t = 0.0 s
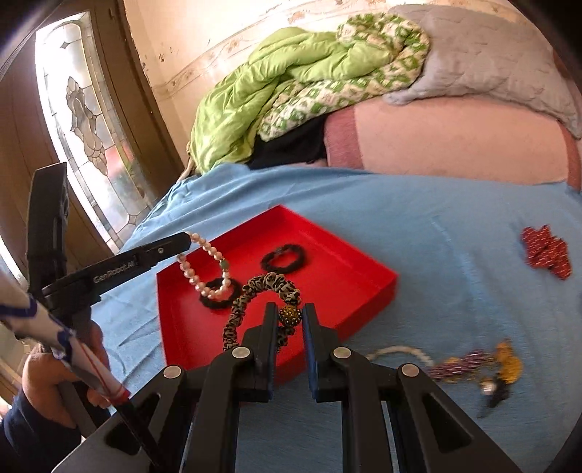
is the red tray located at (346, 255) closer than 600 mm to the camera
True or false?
True.
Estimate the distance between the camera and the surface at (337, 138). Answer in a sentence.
The depth is 497 mm.
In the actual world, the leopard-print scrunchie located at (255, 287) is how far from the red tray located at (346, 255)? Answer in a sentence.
I get 153 mm.
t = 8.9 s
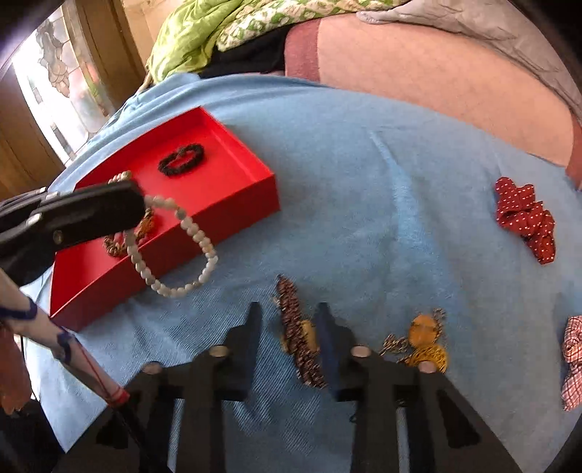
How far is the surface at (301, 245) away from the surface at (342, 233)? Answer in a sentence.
It comes to 31 mm.
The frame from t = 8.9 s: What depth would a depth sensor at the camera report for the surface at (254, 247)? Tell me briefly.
Roughly 158 mm.
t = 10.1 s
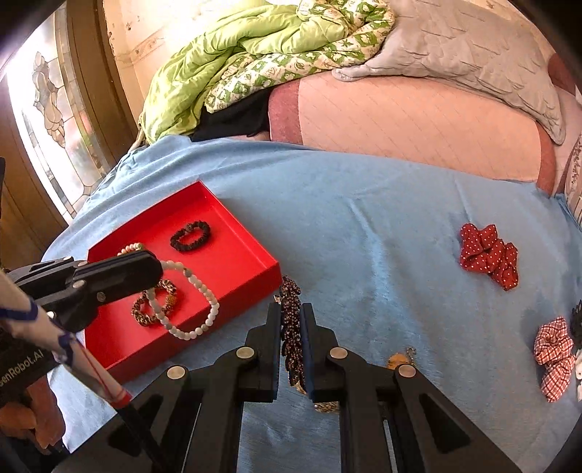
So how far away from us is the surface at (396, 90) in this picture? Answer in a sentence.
I'd estimate 332 mm.
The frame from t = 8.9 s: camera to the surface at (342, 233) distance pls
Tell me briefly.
Roughly 155 mm from the viewpoint.
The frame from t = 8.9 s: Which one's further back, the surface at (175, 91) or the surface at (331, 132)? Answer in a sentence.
It would be the surface at (175, 91).
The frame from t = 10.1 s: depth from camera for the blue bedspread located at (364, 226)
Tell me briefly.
Looks like 264 mm.
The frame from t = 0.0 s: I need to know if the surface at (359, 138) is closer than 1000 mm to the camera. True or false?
True.
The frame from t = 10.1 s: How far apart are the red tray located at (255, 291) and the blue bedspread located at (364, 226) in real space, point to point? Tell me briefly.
Around 155 mm.
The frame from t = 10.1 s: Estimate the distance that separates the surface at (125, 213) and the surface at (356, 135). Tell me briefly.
Around 514 mm.
